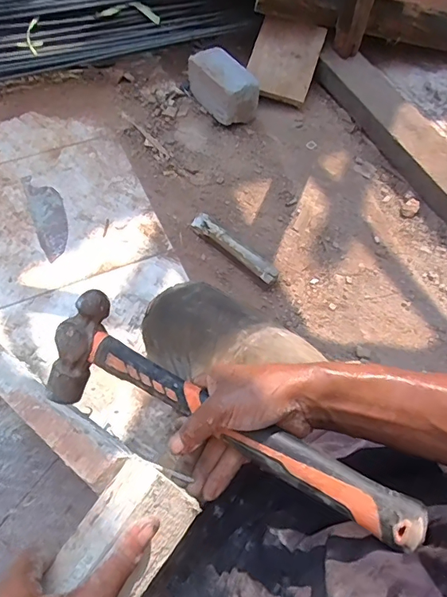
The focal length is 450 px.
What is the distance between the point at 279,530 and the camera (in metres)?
0.427

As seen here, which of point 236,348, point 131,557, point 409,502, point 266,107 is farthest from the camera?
point 266,107

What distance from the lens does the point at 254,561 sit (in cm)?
41.7

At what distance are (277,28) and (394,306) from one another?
747mm

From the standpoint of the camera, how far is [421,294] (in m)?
0.934

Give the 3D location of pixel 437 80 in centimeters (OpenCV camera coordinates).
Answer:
(59.1, -60.0, 124.2)

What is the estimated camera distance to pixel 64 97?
1.133 meters

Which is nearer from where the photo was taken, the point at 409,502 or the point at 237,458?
the point at 409,502

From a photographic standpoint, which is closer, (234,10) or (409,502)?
(409,502)

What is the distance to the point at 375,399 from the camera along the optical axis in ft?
1.190

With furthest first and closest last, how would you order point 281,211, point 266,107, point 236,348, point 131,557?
point 266,107 > point 281,211 > point 236,348 > point 131,557

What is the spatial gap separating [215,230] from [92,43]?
2.071 feet

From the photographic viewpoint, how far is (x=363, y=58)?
1.147 metres

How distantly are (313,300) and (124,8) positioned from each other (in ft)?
2.865

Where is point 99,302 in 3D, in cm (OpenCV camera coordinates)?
(-12.3, 0.4, 44.6)

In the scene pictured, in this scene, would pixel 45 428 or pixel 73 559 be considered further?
pixel 45 428

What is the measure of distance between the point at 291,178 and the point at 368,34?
0.496 meters

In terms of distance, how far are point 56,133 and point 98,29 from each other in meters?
0.300

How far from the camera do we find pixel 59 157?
3.410 ft

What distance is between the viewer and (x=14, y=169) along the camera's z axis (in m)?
1.027

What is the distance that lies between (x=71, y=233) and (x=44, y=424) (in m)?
0.606

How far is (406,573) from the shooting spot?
0.304 m

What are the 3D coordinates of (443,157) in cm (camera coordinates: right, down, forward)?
(51.4, -33.0, 105.4)
